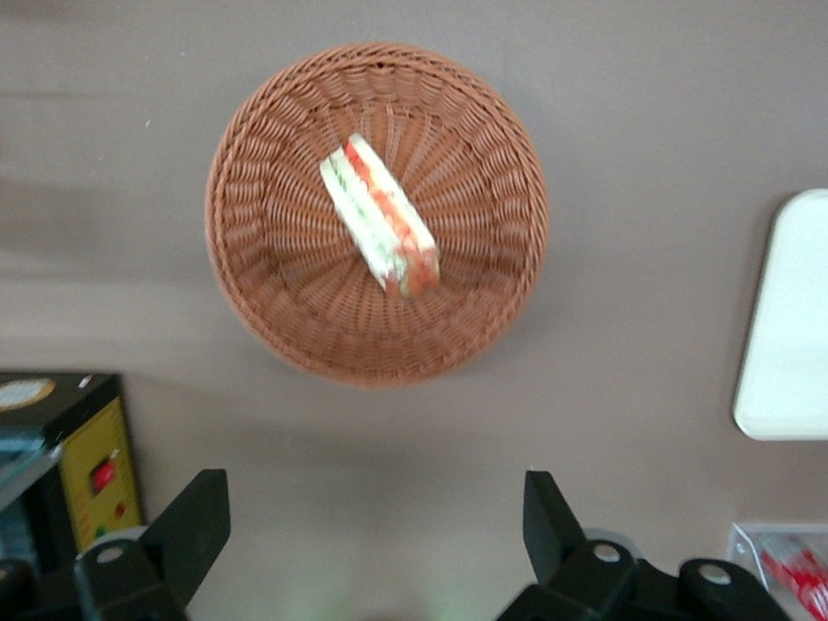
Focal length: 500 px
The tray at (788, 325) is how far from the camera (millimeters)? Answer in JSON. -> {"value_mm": 519}
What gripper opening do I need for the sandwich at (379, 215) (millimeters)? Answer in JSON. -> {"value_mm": 53}
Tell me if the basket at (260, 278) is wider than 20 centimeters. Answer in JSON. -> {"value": true}
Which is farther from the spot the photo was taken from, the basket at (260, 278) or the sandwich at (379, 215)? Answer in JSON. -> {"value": "basket"}
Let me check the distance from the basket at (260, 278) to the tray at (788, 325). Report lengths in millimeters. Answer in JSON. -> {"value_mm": 537}
